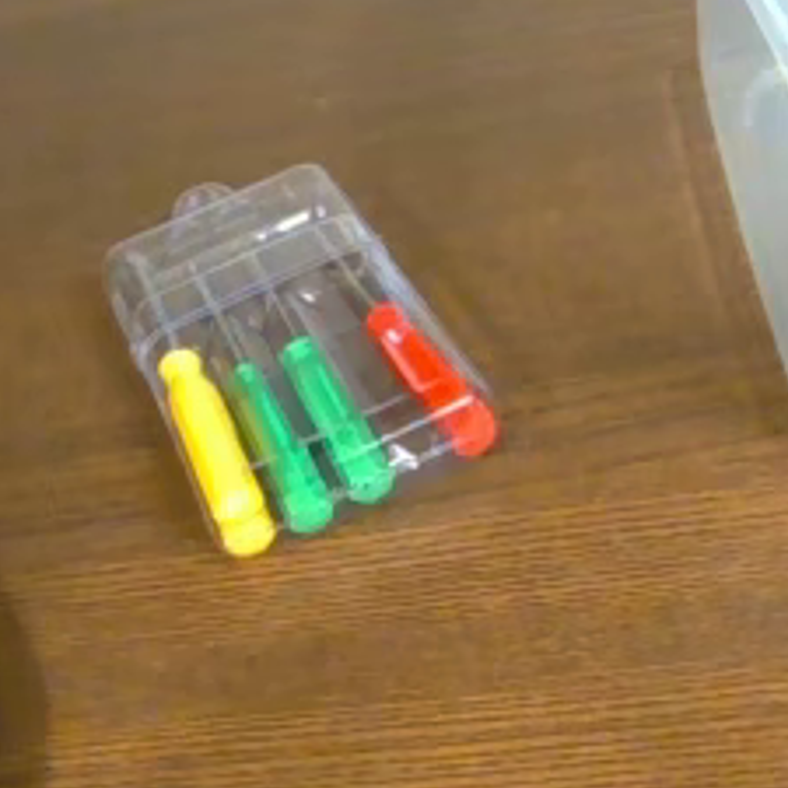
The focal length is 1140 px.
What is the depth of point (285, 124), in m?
0.377
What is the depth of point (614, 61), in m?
0.366
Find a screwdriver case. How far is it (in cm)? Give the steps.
Position in the image: (323, 394)
Edges: (158, 405), (413, 288)
Size in pixels = sqrt((413 - 158)^2 + (405 - 288)^2) = 281 px
True size ≈ 7.2 cm
Depth = focal length * true size / size in pixels = 1140 * 7.2 / 281 = 29.2 cm
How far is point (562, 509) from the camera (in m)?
0.260
